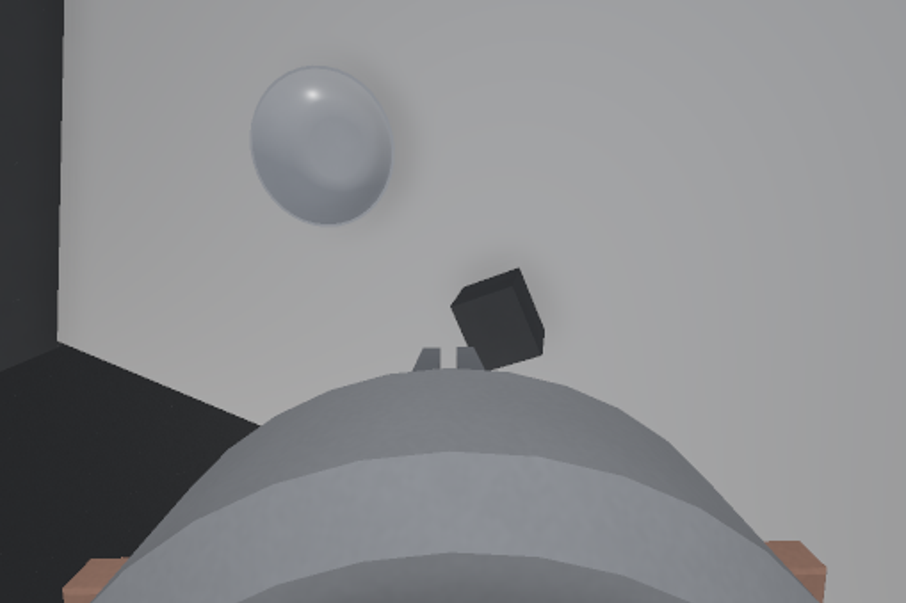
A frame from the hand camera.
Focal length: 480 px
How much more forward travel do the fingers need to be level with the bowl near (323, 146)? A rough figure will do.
38 cm ahead.
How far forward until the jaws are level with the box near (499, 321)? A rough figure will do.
Roughly 29 cm ahead of the tips.
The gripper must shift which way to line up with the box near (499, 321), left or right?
Right, as far as I can tell.
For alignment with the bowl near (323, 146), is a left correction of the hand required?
Yes.
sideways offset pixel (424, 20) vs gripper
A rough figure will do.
Maybe 2 cm to the left.
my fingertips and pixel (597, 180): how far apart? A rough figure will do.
Estimated at 36 cm.
